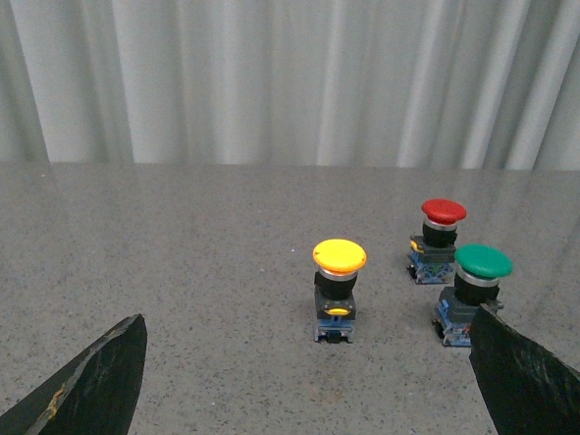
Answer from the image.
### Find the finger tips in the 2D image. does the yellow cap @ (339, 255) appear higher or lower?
higher

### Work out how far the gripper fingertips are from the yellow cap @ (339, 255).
7.4 inches

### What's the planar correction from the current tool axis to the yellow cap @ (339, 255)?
right: 1.8 inches, then down: 3.2 inches

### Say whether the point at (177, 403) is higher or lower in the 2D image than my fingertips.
lower

